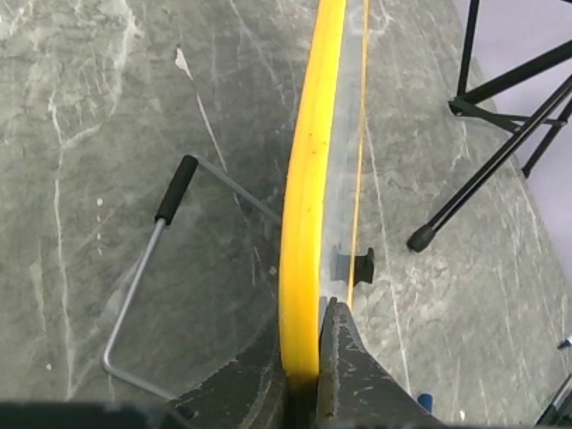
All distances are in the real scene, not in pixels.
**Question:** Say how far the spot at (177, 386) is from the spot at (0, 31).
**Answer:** ~216 millimetres

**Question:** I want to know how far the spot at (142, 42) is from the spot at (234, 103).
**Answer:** ~77 millimetres

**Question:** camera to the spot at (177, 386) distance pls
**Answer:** ~309 millimetres

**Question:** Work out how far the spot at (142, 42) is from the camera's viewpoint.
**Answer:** ~386 millimetres

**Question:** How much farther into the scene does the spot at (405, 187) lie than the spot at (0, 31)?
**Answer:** ~244 millimetres

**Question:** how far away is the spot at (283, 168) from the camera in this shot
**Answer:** ~441 millimetres

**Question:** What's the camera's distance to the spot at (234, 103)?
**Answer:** ~426 millimetres

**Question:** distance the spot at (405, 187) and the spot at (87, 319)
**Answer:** ~363 millimetres

